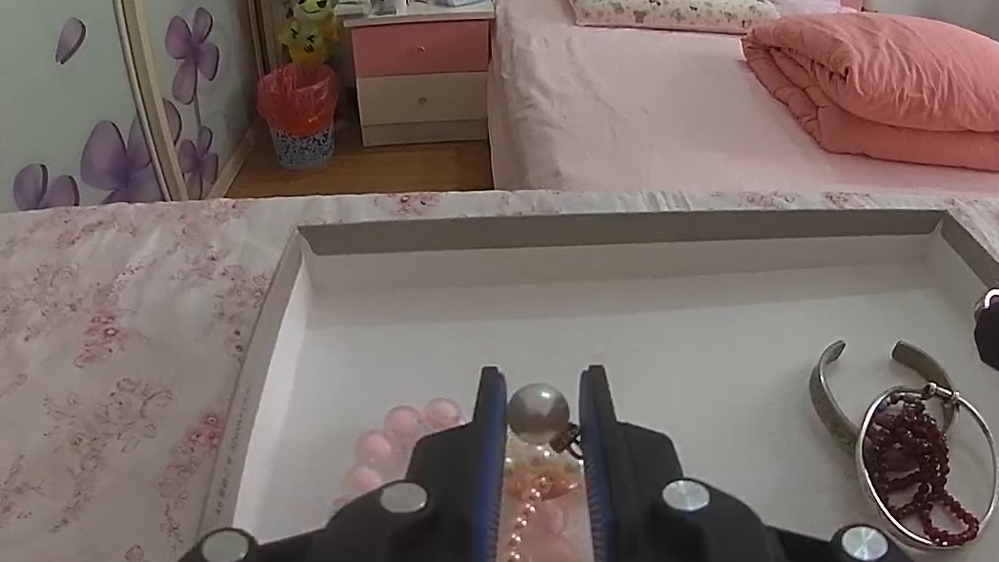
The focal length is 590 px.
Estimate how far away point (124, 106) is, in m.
1.09
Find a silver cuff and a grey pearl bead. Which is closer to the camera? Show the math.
Silver cuff: pixel (837, 413), depth ≈ 18.7 cm
Grey pearl bead: pixel (539, 410), depth ≈ 11.9 cm
Depths: 11.9 < 18.7
Closer to the camera: grey pearl bead
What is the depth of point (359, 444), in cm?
17.1
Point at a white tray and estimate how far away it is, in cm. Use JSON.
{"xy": [642, 280], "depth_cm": 25.2}
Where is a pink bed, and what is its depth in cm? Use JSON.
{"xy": [737, 79], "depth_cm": 134.4}
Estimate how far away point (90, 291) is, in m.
0.23
